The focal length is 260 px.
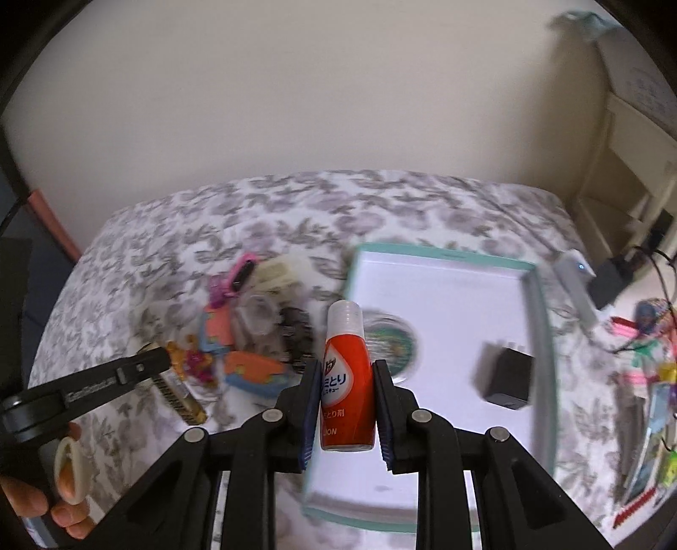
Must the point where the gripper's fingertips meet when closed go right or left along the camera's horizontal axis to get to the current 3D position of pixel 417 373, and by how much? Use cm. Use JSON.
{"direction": "right", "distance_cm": 7.2}

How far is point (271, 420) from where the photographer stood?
0.242 feet

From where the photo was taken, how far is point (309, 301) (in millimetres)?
308

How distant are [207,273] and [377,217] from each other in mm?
270

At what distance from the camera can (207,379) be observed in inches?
10.01

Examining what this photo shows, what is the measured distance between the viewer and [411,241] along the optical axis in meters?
0.339

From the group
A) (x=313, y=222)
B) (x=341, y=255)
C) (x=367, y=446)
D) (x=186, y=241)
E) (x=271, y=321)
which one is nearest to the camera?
(x=367, y=446)

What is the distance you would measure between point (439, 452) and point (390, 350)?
17.5 cm

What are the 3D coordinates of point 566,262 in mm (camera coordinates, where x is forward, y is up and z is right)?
(262, 51, 311)

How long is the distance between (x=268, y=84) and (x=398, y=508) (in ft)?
2.060

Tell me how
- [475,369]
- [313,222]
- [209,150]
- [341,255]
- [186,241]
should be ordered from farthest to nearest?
[209,150] → [186,241] → [313,222] → [341,255] → [475,369]

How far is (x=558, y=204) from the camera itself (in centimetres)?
35.9

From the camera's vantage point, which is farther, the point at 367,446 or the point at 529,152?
the point at 529,152

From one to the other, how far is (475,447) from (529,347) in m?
0.242

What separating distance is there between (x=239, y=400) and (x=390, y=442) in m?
0.231

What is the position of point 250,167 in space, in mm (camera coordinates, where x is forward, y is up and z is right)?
(490, 285, -202)

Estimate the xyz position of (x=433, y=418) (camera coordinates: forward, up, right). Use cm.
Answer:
(7.3, -3.8, 2.9)

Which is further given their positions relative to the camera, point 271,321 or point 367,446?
point 271,321

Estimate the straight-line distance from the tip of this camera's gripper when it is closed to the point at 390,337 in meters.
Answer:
0.117

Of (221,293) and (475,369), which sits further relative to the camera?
(221,293)

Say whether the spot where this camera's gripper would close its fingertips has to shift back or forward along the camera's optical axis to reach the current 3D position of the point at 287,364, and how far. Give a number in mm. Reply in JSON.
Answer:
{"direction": "forward", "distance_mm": 114}

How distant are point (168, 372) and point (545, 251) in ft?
1.581

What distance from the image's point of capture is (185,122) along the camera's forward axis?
0.399 meters

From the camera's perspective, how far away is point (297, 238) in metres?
0.365

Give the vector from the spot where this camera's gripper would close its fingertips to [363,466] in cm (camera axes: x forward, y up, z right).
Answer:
(7.4, -11.6, 1.7)

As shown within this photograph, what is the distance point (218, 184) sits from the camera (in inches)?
19.85

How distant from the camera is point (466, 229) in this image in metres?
0.341
